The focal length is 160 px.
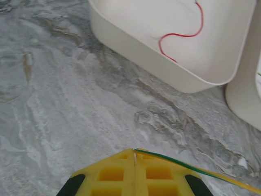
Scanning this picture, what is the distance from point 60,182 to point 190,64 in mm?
299

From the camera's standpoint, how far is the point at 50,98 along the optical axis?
23.9cm

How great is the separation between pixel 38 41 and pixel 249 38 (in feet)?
1.338

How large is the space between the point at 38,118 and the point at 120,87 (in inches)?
5.15

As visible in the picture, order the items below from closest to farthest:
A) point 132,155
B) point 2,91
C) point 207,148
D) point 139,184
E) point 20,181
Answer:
point 139,184 < point 132,155 < point 20,181 < point 2,91 < point 207,148

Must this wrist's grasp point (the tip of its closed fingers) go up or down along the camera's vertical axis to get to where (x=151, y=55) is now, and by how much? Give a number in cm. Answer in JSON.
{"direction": "up", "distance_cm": 9.6}

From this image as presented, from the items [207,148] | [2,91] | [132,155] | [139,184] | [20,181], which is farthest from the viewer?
[207,148]

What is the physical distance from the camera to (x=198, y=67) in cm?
32.0

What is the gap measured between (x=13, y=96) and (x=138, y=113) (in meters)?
0.187

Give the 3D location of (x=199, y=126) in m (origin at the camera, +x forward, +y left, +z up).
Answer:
(0.293, -0.123, -0.052)

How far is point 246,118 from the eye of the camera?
298 mm

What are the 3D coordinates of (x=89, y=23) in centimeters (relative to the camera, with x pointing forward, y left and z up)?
(28.9, 7.9, 13.6)

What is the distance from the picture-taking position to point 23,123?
8.69 inches

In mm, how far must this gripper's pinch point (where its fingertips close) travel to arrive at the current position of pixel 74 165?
166

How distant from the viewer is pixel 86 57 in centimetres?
27.0

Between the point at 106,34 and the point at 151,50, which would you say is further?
the point at 106,34

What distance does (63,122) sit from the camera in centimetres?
23.4

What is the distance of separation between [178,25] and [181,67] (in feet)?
0.548

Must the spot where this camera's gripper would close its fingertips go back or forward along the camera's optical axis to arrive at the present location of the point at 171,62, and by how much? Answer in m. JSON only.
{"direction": "forward", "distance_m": 0.128}

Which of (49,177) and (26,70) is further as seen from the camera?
(26,70)

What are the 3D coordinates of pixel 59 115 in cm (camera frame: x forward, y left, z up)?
(23.6, 10.8, -2.5)

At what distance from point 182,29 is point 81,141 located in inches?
11.60

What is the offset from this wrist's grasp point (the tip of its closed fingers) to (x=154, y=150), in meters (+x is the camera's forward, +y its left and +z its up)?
(0.166, -0.033, -0.050)

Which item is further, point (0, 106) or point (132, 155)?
point (0, 106)

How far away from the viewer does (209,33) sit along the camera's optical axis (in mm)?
353

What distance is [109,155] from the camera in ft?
0.784

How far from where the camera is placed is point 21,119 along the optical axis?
0.725 feet
